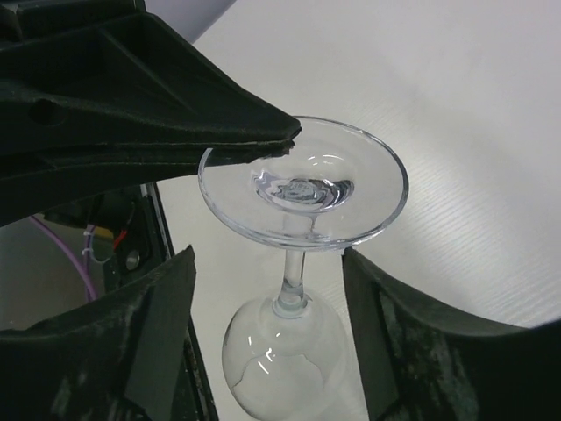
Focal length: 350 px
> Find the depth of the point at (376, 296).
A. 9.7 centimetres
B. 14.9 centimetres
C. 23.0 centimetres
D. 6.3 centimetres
A.
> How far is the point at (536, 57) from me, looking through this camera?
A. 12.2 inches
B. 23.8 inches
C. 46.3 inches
A.
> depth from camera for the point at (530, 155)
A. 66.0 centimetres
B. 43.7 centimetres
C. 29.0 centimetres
C.
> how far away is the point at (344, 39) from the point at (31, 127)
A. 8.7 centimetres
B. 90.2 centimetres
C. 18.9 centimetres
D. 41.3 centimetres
D.
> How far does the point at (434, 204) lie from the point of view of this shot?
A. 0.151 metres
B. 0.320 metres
B.
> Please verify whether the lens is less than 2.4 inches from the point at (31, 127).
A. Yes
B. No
B.
